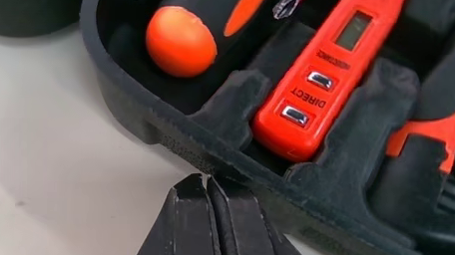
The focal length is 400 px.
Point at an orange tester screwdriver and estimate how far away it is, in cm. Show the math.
Location: (339, 68)
Edge pixels: (321, 26), (372, 58)
Size in pixels = √((372 − 321)² + (58 − 26)²) = 60 px
Actual size ≈ 1.7 cm
Depth = focal length × actual size ÷ size in pixels = 400 × 1.7 ÷ 60 = 11.3 cm
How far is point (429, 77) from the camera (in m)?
0.110
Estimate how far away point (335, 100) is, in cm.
10.1
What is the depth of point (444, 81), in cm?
10.8
